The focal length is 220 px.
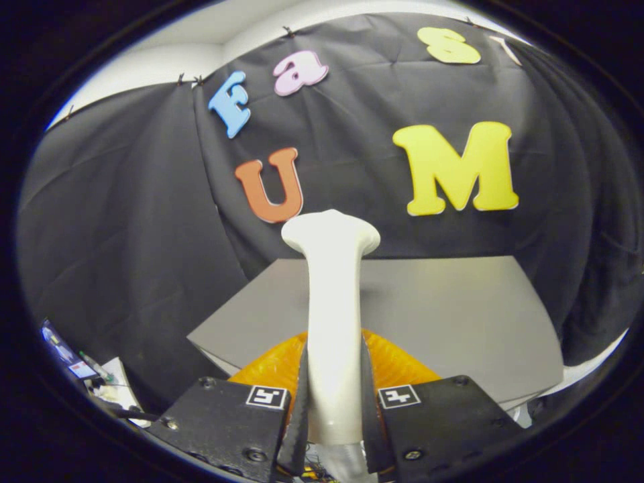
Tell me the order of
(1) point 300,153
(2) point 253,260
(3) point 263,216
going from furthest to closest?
(2) point 253,260 → (3) point 263,216 → (1) point 300,153

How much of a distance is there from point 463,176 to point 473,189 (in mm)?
53

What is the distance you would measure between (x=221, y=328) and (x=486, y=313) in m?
0.397

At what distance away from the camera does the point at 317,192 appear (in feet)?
2.373

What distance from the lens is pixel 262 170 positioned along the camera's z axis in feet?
2.473

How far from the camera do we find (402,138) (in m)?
0.528

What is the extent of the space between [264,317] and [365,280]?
0.187 meters

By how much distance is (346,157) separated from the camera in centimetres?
63.0

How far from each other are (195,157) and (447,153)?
988 mm

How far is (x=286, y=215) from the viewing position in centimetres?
80.1

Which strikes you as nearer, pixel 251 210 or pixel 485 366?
pixel 485 366

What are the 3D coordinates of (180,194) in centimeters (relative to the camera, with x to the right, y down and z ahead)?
(-60.6, -22.7, 74.9)

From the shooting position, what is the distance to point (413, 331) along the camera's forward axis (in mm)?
227

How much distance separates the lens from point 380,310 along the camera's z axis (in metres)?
0.282

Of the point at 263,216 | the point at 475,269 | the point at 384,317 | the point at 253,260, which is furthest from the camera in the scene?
the point at 253,260

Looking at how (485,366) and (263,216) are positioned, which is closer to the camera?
(485,366)

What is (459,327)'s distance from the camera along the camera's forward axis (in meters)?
0.205

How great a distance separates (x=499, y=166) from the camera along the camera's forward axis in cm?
40.7

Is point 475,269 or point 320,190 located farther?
point 320,190

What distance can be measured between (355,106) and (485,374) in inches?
29.77

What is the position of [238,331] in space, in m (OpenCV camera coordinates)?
(-0.131, 0.157, 0.286)

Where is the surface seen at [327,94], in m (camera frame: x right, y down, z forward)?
(0.003, -0.545, 0.536)

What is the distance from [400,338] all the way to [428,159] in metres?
0.545
